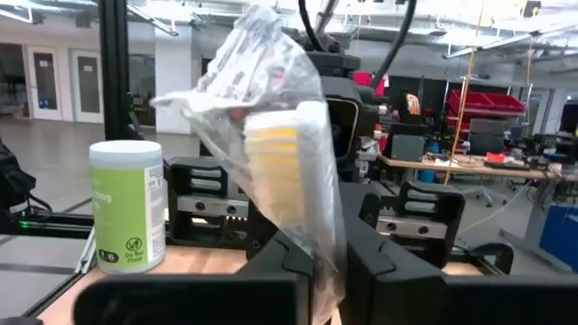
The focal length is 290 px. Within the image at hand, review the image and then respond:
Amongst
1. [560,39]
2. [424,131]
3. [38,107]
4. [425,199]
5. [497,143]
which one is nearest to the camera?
[425,199]

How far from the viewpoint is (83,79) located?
468.8cm

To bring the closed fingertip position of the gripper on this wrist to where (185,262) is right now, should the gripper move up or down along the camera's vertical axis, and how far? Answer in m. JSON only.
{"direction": "down", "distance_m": 0.159}

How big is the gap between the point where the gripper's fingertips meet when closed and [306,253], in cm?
4.1

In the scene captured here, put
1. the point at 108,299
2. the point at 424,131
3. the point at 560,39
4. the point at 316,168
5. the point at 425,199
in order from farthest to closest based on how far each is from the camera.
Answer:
the point at 560,39 → the point at 424,131 → the point at 425,199 → the point at 316,168 → the point at 108,299

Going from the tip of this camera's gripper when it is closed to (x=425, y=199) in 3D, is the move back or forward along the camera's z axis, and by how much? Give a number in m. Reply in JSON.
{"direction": "forward", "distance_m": 0.088}

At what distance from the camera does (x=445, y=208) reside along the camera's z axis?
195mm

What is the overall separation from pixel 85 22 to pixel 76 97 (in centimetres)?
120.1

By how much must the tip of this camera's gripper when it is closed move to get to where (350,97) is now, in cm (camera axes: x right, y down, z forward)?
(2.8, -6.1, 7.5)

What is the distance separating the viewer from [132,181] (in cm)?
44.7

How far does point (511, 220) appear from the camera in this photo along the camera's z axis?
2.98 metres

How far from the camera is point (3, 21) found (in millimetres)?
4309

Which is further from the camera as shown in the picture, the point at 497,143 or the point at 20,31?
the point at 20,31

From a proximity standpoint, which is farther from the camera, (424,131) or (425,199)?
(424,131)

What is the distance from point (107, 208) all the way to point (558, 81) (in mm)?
6009

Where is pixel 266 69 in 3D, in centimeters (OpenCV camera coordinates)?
(-0.7, -2.7, 8.2)

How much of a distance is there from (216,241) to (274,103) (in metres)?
0.55

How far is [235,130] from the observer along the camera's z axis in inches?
3.22

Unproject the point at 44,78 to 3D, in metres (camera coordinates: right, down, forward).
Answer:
(-3.915, -1.372, 4.590)

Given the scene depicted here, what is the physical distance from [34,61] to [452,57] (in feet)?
21.69

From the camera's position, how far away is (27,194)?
592 mm

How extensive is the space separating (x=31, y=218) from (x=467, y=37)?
17.858 ft

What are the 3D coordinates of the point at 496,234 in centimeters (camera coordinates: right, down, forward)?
(190.5, 64.9, 266.7)

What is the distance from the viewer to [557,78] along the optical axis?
14.365ft

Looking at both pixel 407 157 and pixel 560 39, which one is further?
pixel 560 39

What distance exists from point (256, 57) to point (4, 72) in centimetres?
641.9

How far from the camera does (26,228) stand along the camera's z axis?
0.57 m
